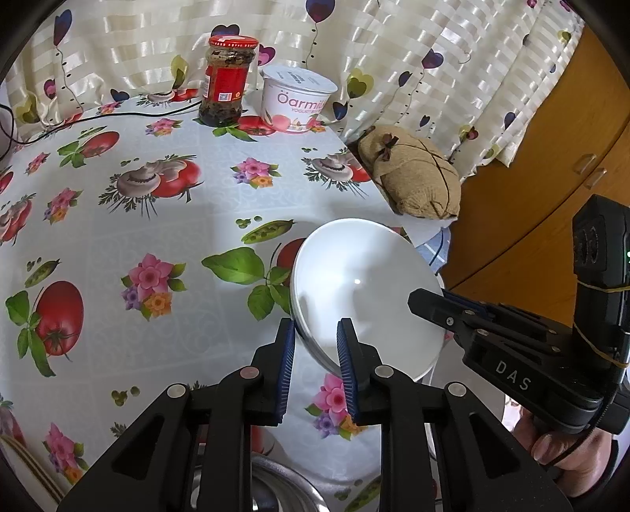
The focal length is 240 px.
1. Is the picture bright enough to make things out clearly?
Yes, the scene is well lit and mostly sharp.
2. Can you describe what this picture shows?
A black gripper reaches over a table with a patterned cloth, where another black gripper device at the right, with a hand near it, is at the edge of a white bowl, and a jar, a tub and a brown bundle sit near a curtain.
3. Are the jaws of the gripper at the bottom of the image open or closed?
They are open, with a gap between the two black fingers.
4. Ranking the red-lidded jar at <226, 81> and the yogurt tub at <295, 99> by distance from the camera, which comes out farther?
the yogurt tub
